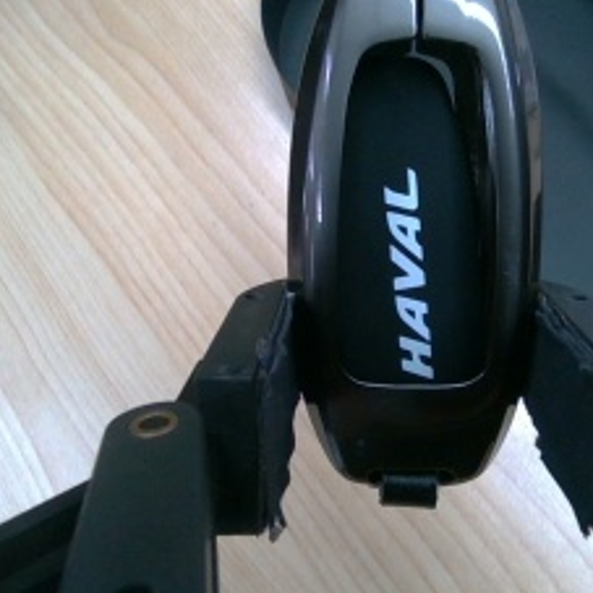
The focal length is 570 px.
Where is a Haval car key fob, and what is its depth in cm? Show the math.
Pixel: (414, 155)
Edges: (291, 240), (536, 240)
Apparent span = 536 - 291 = 245 px
Actual span: about 3.9 cm
Distance from the camera = focal length * actual span / apparent span = 570 * 3.9 / 245 = 9.1 cm
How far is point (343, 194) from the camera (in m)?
0.09
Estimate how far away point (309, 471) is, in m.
0.22
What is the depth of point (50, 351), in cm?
24.3
